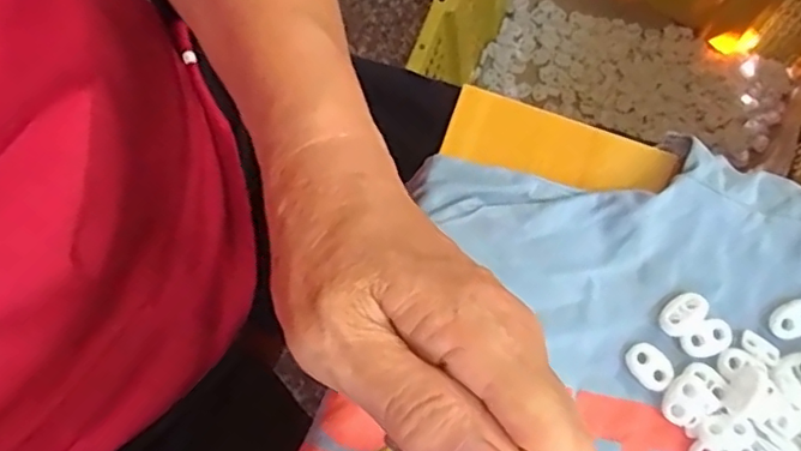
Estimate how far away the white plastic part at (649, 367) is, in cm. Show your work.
Edges: (631, 346), (668, 386)
True size ≈ 2.3 cm
Size in the image = sqrt((668 - 631)^2 + (386 - 346)^2) = 54 px
Focal length ≈ 670 px
Distance from the camera = focal length * true size / size in the image = 670 * 2.3 / 54 = 28.5 cm
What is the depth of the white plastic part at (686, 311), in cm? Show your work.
Edges: (701, 295), (666, 333)
True size ≈ 2.3 cm
Size in the image = sqrt((701 - 666)^2 + (333 - 295)^2) = 52 px
Distance from the camera = focal length * true size / size in the image = 670 * 2.3 / 52 = 29.6 cm
